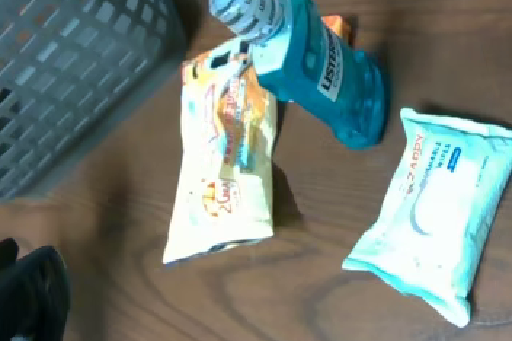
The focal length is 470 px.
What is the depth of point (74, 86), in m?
0.498
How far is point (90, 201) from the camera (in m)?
0.554
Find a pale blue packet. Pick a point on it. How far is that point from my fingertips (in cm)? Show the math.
Where the fingertips would meet: pixel (288, 275), depth ≈ 9.5 cm
Pale blue packet: pixel (421, 247), depth ≈ 29.2 cm
Ahead = object depth - fingertip depth = 29.2 - 9.5 = 19.7 cm
Right of the fingertips ≈ 8.2 cm
Down from the fingertips ≈ 5.5 cm
Distance = √(ahead² + right² + down²) = √(19.7² + 8.2² + 5.5²) = 22.0 cm
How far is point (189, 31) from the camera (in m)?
0.581
